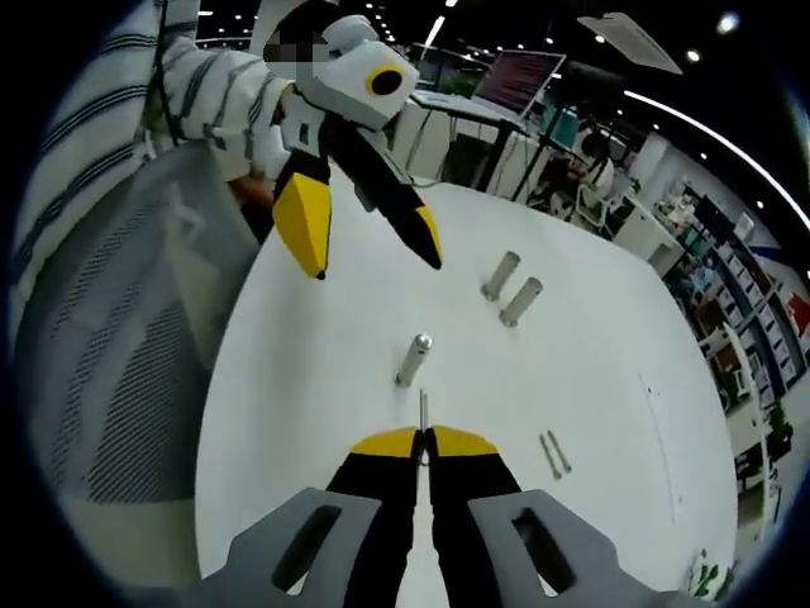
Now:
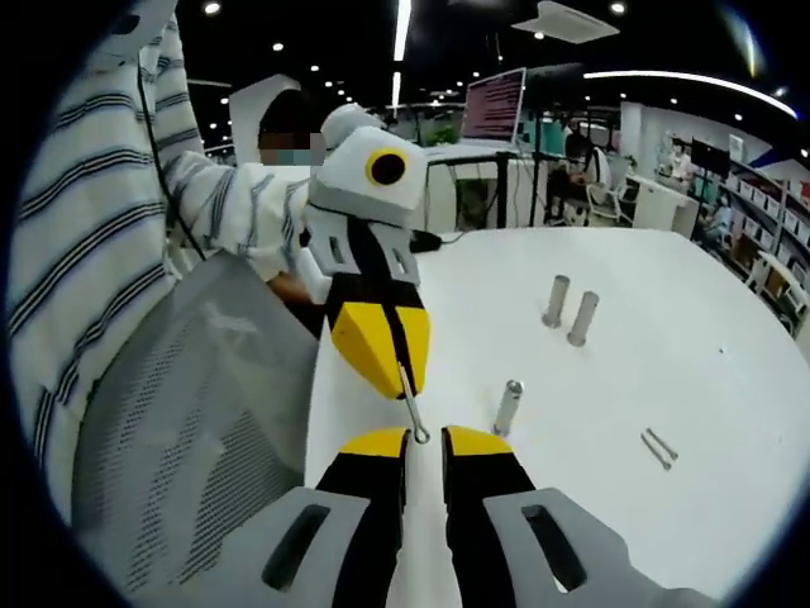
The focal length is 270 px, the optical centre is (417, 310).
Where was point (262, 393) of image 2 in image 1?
[194, 288]
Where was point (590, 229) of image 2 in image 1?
[564, 225]
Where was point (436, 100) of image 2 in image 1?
[469, 55]
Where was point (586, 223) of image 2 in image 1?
[567, 219]
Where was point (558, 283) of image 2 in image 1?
[508, 259]
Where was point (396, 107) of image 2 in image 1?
[427, 47]
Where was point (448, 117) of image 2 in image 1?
[475, 73]
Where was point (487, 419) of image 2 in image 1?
[394, 365]
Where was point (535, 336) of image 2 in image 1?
[468, 301]
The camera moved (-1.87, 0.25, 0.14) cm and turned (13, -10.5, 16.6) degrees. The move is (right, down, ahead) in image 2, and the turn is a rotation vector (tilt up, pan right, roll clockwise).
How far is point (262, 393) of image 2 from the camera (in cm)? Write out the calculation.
In image 1: (194, 288)
Lens distortion: too large to triangulate
Estimated depth ≈ 22.7 cm
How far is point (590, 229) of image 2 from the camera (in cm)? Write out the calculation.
In image 1: (564, 225)
Lens distortion: too large to triangulate
Estimated depth ≈ 57.9 cm
